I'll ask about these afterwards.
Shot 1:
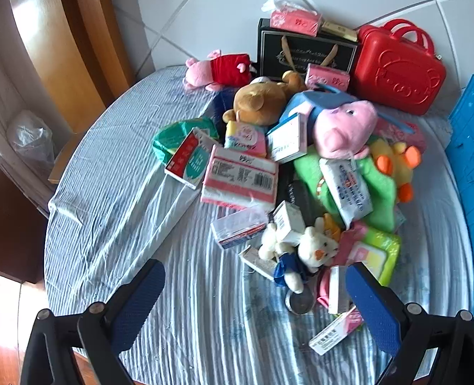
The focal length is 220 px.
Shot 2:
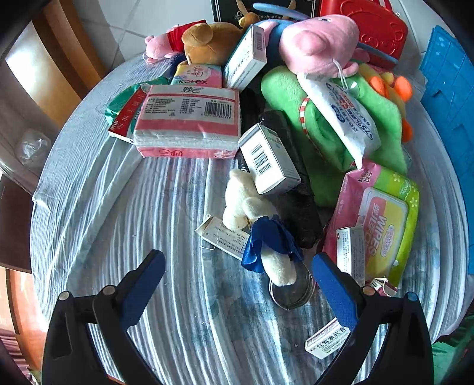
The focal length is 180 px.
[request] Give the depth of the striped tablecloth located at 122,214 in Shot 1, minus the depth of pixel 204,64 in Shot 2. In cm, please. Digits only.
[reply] 17.7
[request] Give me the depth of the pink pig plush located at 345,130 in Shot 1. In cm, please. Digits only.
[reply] 28.9
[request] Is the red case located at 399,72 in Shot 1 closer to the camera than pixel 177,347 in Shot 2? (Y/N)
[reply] N
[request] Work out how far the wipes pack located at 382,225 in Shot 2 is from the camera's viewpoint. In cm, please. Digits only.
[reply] 14.0
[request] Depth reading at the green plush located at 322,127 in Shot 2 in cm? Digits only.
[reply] 16.6
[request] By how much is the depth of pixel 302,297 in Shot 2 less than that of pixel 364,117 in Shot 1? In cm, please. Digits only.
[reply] 12.2
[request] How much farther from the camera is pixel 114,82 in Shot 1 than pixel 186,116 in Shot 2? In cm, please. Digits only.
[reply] 52.6
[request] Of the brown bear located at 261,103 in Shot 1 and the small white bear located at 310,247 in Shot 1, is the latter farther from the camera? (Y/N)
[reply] N
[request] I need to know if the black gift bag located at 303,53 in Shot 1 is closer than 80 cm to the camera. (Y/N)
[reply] Y
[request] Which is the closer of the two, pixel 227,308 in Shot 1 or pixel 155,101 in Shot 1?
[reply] pixel 227,308 in Shot 1
